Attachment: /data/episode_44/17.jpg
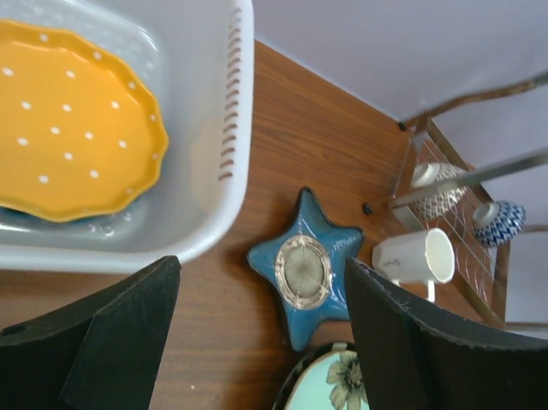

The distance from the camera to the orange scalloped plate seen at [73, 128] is 322 millimeters.
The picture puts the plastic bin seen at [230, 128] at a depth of 303 millimeters.
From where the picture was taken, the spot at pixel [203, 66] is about 362 millimeters away.
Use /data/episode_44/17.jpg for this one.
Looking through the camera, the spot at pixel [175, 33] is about 403 millimeters away.
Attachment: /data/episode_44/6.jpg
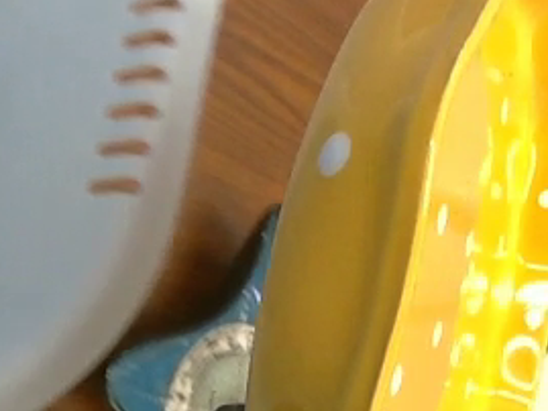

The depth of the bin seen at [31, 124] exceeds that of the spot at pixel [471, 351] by 45 millimeters.
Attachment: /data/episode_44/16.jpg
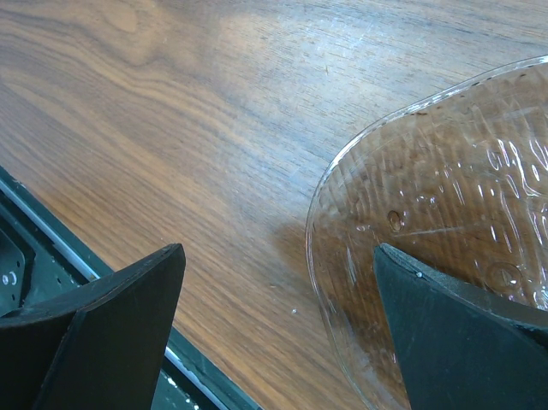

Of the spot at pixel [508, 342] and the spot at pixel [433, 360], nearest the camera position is the spot at pixel [508, 342].
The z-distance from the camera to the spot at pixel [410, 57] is 137 millimeters.
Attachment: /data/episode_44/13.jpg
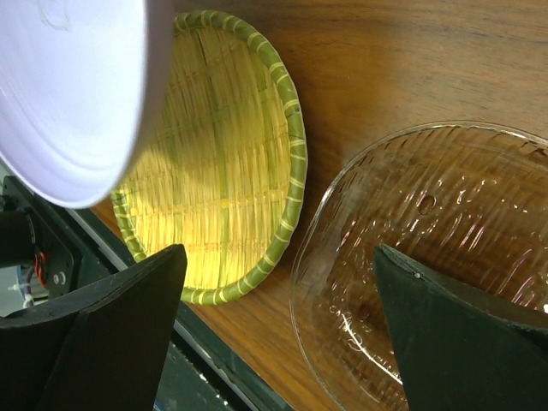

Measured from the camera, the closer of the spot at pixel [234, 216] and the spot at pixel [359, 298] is the spot at pixel [359, 298].
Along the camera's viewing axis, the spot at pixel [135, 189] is 252 millimeters out.
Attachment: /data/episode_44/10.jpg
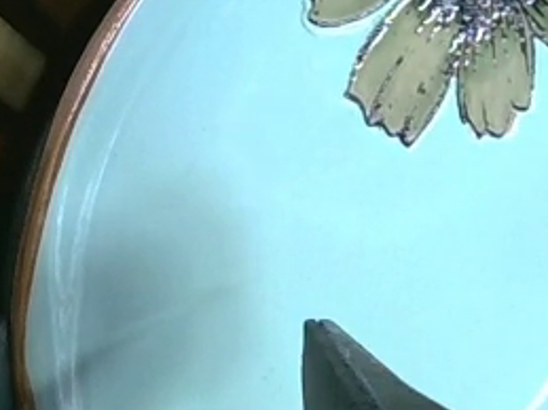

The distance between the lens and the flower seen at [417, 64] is 193 millimeters.
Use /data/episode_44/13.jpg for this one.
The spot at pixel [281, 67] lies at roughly 161 millimeters from the camera.
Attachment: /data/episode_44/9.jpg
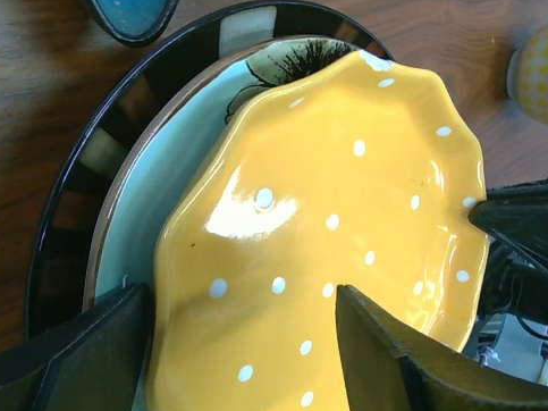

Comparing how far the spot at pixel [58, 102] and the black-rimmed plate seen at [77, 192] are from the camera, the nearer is the black-rimmed plate seen at [77, 192].
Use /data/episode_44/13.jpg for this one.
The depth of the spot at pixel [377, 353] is 166 millimeters.
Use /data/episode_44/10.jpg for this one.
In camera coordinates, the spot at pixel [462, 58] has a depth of 199 millimeters.
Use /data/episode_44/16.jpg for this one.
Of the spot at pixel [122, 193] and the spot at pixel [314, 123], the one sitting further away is the spot at pixel [122, 193].
